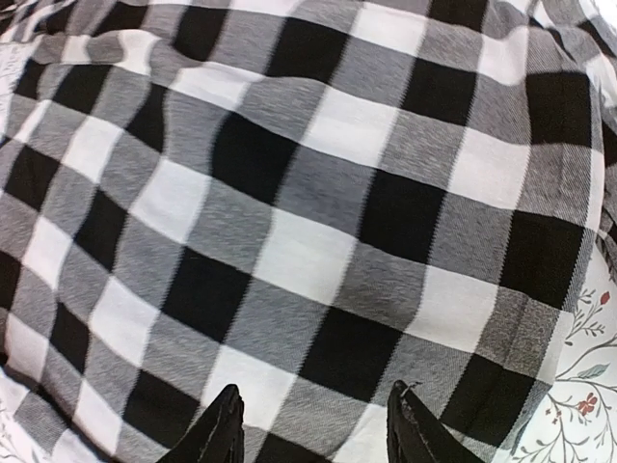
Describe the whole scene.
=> A black, grey and white checked cloth fills most of the view, with some folds towards the top and left. Beneath it is a white surface printed with red flowers and grey-green leaves, visible at the right. Two dark, ridged gripper tips poke in from the bottom edge.
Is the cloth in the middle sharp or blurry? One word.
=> Sharp
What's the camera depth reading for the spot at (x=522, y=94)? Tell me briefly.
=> About 15.1 cm from the camera.
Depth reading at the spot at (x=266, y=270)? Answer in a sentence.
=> It's roughly 15.9 cm from the lens.
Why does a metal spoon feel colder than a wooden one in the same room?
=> Metal conducts heat away from your hand faster than wood does.
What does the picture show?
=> A black and white checked cloth lies on a white surface with a floral pattern, with two dark gripper tips at the bottom edge.
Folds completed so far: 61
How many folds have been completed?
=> 61 folds have been completed.
